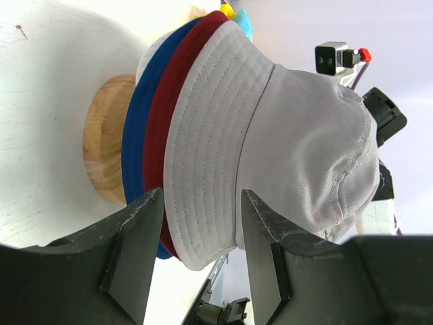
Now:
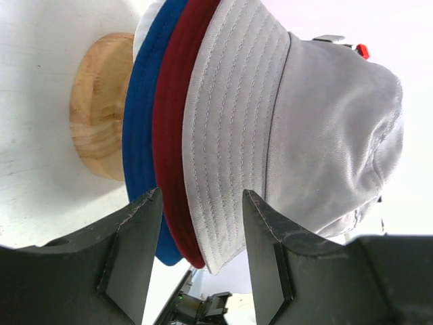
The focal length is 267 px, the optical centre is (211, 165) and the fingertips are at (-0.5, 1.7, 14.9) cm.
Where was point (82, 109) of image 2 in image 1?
[94, 148]
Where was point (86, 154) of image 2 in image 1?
[100, 186]
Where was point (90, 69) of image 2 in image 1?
[98, 113]
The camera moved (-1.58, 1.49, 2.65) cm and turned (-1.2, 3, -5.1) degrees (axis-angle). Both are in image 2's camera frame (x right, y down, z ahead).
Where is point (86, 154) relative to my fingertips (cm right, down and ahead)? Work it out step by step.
In image 1: (100, 186)
Lens distortion: small
Without the rotation = (100, 186) rotated by (1.2, -3, 5.1) degrees = (82, 170)
Parallax in y = 170 - 154 = 16 px
Pixels from centre = 170 - 165 = 5 px
Depth = (focal length * move down - pixels from centre * move ahead) / parallax = (267 * 1.49 - 5 * 2.65) / 16 = (397.83 - 13.25) / 16 = 384.58 / 16 = 24.0 cm
Right of the camera = (x - centre x) * depth / focal length = (86 - 211) * 24.0 / 267 = -11.2 cm
Down from the camera = (y - centre y) * depth / focal length = (154 - 165) * 24.0 / 267 = -1.0 cm
From the fingertips = (right, down, depth) - fingertips = (-11.2, -1.0, 24.0) - (-0.5, 1.7, 14.9) = (-10.7, -2.7, 9.1) cm
Would closing now pinch that exact spot? no
